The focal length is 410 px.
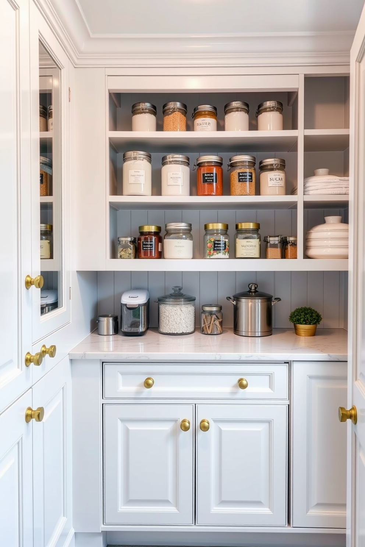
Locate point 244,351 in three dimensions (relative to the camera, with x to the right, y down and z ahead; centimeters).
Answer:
(25, 32, 167)

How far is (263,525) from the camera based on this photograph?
5.52ft

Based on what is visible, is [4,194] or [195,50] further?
[195,50]

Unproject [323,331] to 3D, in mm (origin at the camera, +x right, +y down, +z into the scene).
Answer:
(715, 295, 2074)

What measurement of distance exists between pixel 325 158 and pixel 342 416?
140 centimetres

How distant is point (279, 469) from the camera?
5.45 feet

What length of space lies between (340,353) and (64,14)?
1.64 m

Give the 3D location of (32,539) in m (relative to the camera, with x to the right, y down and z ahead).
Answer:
(-0.46, 0.82, 1.26)

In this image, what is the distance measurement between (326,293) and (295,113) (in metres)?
0.92

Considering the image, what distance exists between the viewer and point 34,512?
50.1 inches

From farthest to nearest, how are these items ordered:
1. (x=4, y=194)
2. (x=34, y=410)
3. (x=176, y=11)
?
(x=176, y=11)
(x=34, y=410)
(x=4, y=194)

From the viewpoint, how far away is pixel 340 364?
1650 mm

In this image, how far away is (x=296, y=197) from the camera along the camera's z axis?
180 cm

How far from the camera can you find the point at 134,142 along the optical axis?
1908mm

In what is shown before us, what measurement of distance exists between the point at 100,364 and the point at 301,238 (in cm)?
103

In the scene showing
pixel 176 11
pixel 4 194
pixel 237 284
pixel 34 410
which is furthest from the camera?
pixel 237 284

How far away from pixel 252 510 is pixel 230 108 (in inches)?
68.2

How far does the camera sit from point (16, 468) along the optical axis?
3.75ft

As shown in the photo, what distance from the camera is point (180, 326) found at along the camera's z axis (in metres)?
1.96

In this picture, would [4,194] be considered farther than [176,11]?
No

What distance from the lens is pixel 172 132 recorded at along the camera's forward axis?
71.3 inches

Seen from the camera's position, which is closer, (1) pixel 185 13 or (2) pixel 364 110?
(2) pixel 364 110

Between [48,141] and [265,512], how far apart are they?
167cm
